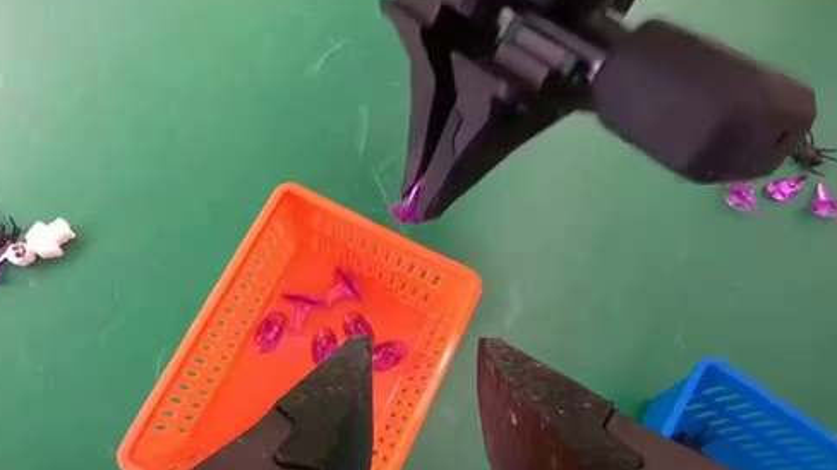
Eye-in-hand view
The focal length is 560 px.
[INFO] left or right from the jaws to the black plastic spider at (812,156): Right.
[INFO] the black plastic spider at (812,156) along-axis offset from the gripper tips: 26.6 cm.
[INFO] the orange tray at (222,385) left/right of gripper: Left.
